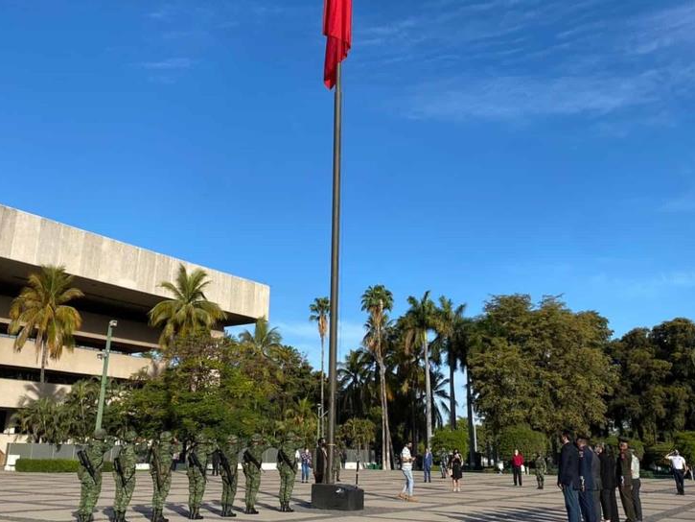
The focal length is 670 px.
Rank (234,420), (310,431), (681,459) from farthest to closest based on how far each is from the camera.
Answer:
(310,431) > (234,420) > (681,459)

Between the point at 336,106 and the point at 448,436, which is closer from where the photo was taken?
the point at 336,106

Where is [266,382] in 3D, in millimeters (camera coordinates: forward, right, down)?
(46323, -5625, 8388)

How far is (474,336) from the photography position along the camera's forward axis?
56980 millimetres

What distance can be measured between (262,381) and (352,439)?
18624mm

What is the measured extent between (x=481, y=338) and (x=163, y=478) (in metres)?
46.6

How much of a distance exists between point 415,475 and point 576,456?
97.8 feet

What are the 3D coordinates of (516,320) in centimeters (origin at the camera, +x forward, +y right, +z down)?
(5219, 1329, 472)

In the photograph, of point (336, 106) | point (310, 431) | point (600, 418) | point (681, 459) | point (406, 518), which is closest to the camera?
point (406, 518)

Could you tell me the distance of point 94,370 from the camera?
5182 centimetres

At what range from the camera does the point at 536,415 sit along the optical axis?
4700cm

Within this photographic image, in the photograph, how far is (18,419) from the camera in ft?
147

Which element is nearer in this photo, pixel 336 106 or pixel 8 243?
pixel 336 106

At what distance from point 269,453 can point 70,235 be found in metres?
20.7

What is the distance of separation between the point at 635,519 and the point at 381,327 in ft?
152

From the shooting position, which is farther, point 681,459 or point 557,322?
point 557,322

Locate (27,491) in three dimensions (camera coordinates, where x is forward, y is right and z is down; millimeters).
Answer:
(20311, -9611, 6926)

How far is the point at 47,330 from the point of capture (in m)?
43.0

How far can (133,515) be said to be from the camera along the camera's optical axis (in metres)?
13.6

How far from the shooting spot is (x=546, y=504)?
19180 mm

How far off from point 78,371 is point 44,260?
33.9ft

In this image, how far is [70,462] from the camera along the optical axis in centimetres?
3546

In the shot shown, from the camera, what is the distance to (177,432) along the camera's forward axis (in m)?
41.6
